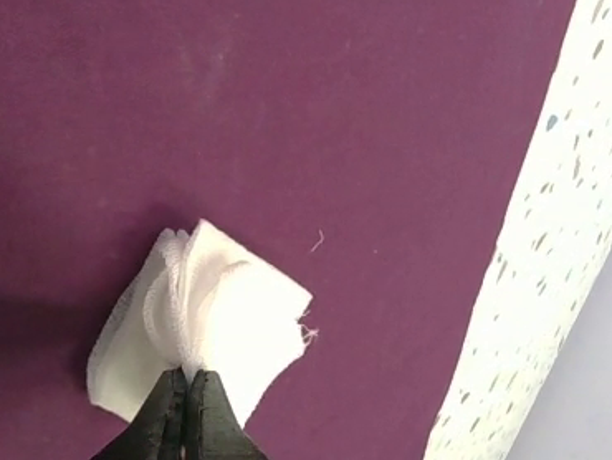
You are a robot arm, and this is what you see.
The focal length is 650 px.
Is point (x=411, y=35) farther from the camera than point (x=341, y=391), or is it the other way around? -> point (x=341, y=391)
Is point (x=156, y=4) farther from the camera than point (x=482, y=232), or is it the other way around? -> point (x=482, y=232)
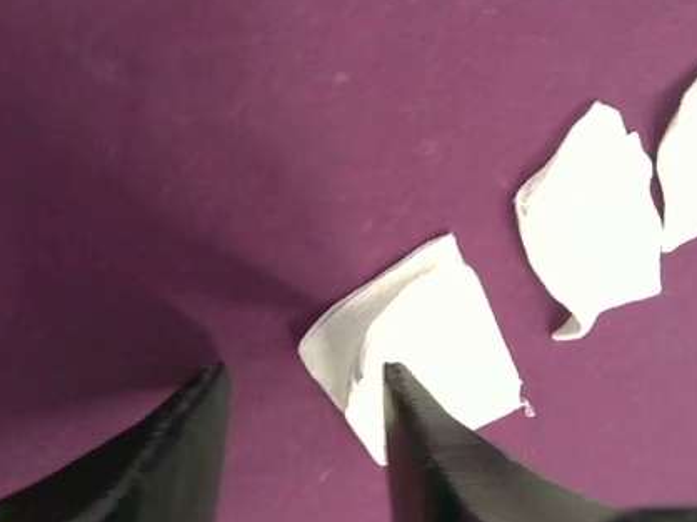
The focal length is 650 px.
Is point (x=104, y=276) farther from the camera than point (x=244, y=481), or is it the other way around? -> point (x=244, y=481)
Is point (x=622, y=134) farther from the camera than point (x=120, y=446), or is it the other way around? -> point (x=622, y=134)
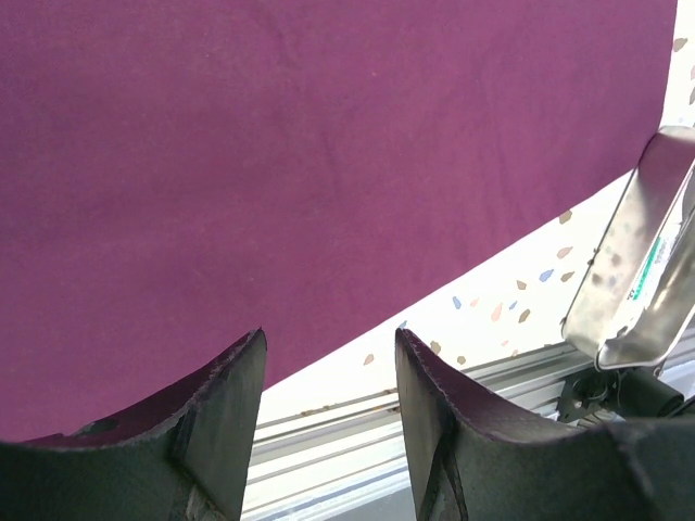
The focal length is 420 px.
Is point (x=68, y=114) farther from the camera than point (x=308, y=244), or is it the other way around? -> point (x=308, y=244)
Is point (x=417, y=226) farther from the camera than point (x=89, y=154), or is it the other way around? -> point (x=417, y=226)
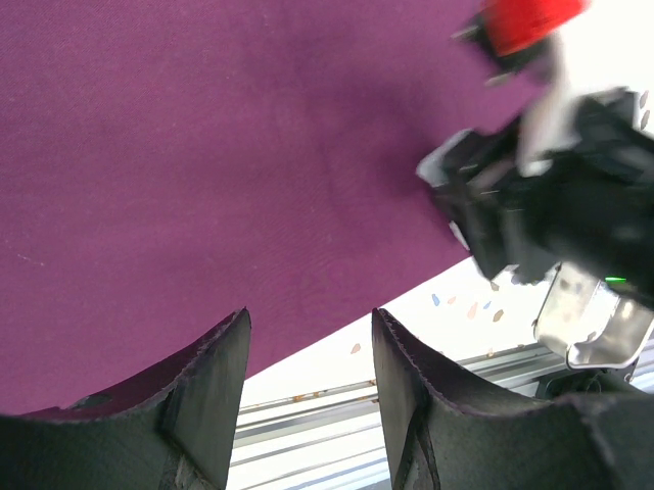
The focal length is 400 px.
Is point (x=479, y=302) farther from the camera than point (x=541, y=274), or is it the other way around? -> point (x=479, y=302)
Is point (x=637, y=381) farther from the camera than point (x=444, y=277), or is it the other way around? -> point (x=637, y=381)
